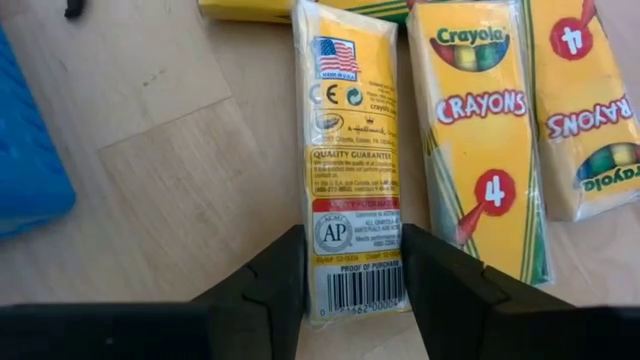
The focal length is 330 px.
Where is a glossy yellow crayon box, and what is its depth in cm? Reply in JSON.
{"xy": [481, 160], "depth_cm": 9.9}
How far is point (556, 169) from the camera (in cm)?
10.8
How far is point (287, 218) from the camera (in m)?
0.107
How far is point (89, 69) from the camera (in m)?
0.102
